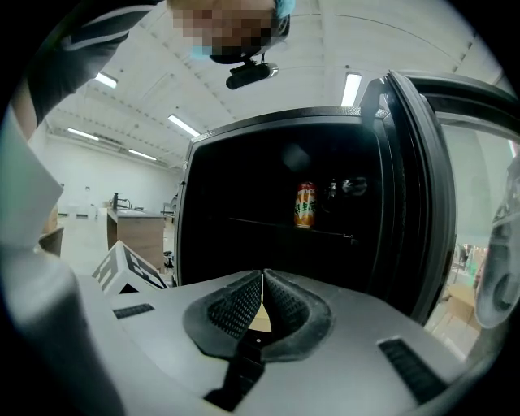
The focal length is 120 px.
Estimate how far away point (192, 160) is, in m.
0.248
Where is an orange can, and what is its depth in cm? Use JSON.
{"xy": [305, 197], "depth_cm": 31.8}
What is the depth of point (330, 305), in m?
0.049
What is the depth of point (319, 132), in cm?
15.8
